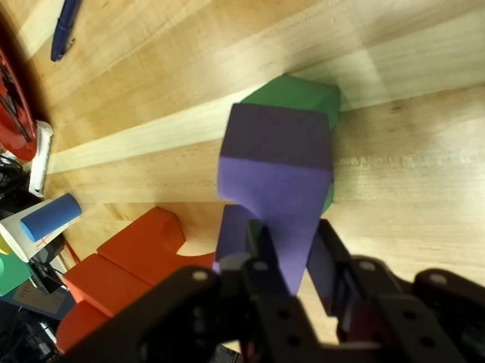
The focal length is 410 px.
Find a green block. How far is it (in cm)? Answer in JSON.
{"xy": [306, 95], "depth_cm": 19.7}
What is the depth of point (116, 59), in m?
0.323
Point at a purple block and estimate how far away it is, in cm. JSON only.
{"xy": [275, 179], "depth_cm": 14.8}
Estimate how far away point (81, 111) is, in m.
0.414
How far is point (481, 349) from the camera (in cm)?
10.8
